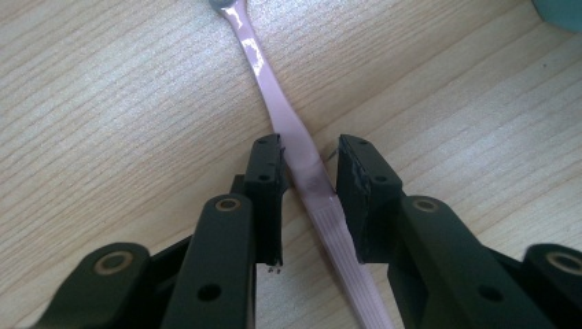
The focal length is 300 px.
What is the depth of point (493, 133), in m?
0.114
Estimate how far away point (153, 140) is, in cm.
10.7
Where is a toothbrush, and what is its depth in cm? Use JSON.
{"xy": [275, 103], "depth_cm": 10.5}
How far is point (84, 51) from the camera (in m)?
0.097
